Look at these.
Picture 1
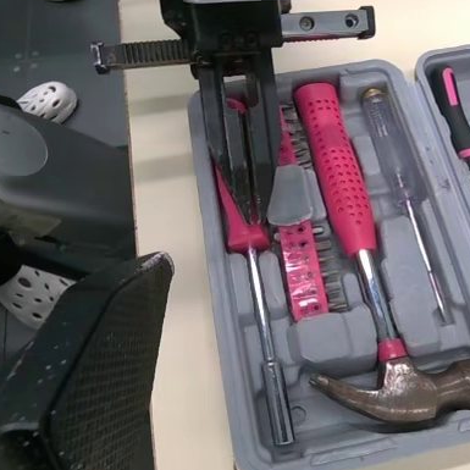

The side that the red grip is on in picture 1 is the right.
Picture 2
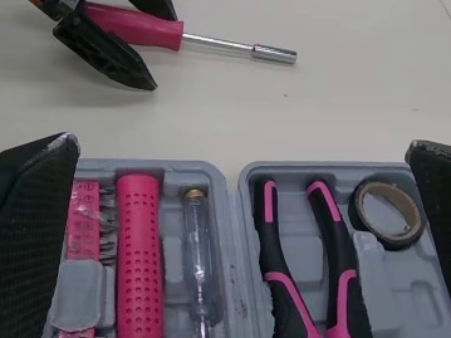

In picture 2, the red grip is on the left.
